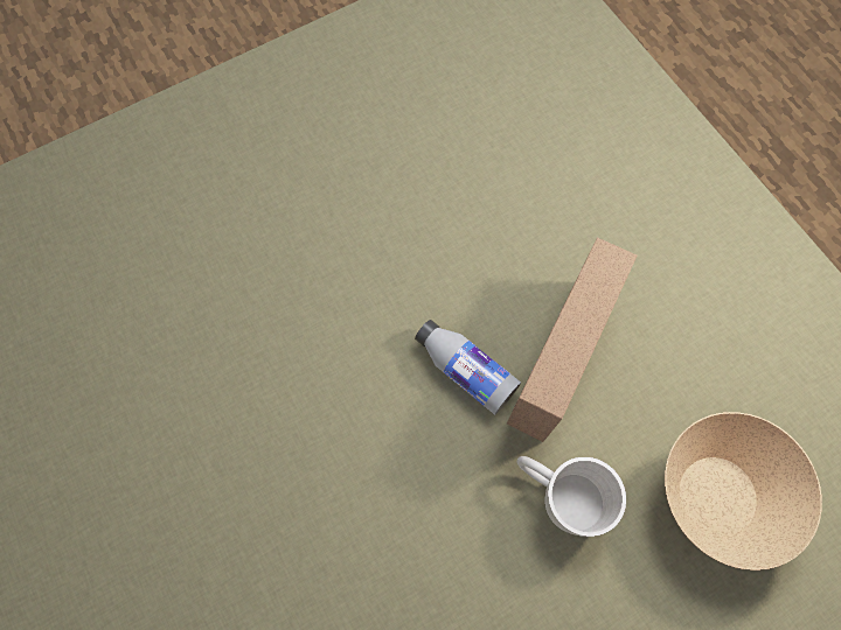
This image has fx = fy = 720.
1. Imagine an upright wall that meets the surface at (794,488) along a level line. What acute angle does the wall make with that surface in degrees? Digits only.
27
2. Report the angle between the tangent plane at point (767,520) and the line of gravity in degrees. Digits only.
31
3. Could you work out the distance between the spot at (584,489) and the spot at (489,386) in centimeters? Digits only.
15.4
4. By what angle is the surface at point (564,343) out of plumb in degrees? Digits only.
90
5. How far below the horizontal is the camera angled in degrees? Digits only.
69
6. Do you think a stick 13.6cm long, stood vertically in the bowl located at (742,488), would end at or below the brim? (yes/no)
no
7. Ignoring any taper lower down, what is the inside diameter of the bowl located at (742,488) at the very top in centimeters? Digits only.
15.3
